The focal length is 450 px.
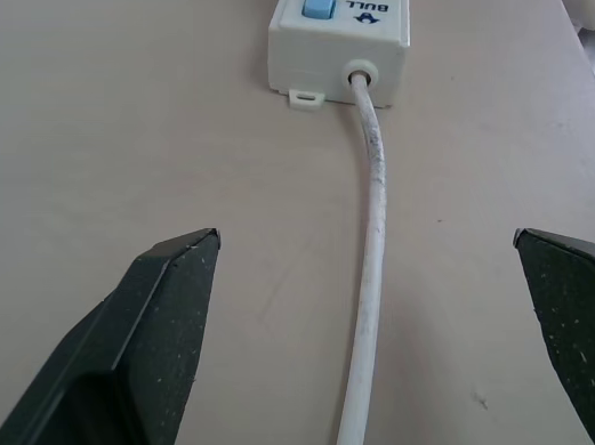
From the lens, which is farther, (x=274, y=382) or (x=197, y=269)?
(x=274, y=382)

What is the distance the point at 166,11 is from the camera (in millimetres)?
234

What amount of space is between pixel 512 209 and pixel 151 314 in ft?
0.484

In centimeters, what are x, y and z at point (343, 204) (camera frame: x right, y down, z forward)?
(1.7, -0.7, 16.5)

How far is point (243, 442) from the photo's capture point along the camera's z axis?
4.53 inches

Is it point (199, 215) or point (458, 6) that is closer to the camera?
point (199, 215)

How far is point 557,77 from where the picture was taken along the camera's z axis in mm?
227

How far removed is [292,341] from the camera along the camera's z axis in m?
0.132

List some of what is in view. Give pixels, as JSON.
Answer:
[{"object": "thin white cord", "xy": [371, 244]}]

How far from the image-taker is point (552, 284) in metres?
0.086

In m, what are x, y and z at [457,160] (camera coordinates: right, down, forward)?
(0.067, -0.026, 0.184)

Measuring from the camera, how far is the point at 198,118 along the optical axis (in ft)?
0.621

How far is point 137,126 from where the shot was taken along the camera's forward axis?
184 mm

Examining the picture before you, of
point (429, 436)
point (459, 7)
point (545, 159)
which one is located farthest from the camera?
point (459, 7)

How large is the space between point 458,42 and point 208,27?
134mm

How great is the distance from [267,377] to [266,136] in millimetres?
99

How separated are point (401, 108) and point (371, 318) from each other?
0.108 m

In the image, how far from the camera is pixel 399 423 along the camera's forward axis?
0.120 metres
